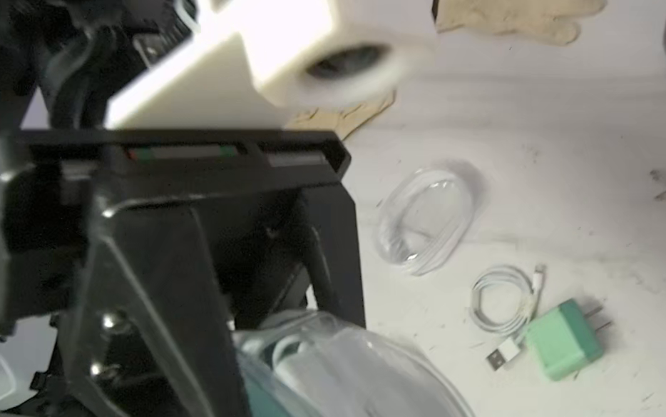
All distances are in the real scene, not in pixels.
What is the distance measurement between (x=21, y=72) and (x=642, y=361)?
0.398 meters

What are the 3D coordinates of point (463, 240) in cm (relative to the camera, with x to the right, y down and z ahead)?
(12.8, 2.9, 44.7)

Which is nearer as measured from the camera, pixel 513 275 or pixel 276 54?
pixel 276 54

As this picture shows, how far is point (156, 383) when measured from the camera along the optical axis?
0.150m

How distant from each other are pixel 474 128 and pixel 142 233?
1.421 feet

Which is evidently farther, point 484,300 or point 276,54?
point 484,300

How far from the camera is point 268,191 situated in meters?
0.149

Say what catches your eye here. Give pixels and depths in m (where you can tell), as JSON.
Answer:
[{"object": "coiled white cable", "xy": [502, 301]}, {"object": "mint-green charger", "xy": [560, 342], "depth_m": 0.335}]

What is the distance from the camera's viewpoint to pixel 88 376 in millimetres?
148

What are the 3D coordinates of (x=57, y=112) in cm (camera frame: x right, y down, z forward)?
(-9.1, -3.1, 18.1)

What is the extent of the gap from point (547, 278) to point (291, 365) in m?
0.334

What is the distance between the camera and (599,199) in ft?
1.278

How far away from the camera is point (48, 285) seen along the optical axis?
0.142 metres

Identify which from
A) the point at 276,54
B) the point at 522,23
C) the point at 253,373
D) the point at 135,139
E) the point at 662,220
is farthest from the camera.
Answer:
the point at 522,23

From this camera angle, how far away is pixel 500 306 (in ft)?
1.313

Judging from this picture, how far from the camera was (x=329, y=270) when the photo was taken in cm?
15.1

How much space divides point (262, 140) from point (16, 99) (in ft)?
0.380

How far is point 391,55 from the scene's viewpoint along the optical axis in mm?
100
